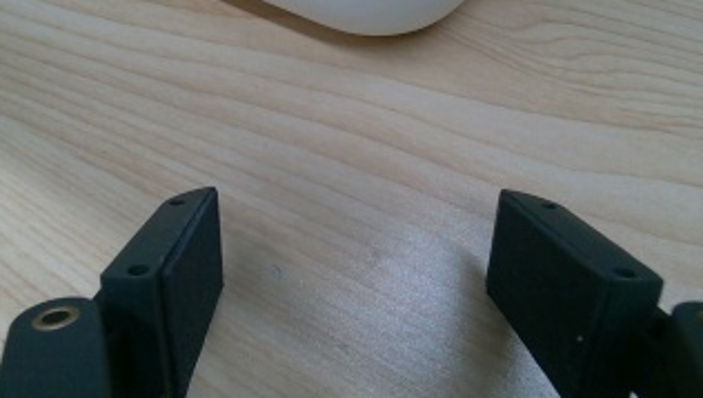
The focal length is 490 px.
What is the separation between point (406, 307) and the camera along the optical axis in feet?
0.34

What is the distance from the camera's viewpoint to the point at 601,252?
0.07 m

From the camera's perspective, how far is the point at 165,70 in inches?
5.28

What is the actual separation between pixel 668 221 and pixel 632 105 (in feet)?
0.12

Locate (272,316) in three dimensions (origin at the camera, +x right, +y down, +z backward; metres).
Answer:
(-0.017, 0.025, -0.101)

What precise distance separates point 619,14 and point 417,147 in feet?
0.29

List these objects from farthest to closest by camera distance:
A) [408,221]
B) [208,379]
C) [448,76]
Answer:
[448,76] > [408,221] > [208,379]

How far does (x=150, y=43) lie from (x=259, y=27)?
0.03 meters

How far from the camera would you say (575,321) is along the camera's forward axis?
0.07 meters

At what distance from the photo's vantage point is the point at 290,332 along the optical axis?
0.10 meters

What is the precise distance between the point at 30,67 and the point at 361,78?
9.5 cm

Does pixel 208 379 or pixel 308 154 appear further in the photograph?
pixel 308 154

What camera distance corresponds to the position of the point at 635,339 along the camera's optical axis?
67 millimetres

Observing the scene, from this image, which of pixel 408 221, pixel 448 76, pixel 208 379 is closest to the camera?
pixel 208 379

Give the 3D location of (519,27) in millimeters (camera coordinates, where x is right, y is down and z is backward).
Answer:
(51, -52, -152)

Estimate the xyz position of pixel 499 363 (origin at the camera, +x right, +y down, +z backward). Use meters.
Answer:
(0.030, 0.033, -0.099)

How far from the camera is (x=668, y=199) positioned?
4.82 inches

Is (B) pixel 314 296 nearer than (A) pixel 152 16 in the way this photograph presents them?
Yes

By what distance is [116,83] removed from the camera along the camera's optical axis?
0.429ft

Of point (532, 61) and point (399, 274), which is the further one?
point (532, 61)

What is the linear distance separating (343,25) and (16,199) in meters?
0.10

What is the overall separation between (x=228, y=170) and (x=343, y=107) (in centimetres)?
3.5

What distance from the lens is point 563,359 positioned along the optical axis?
0.07 m
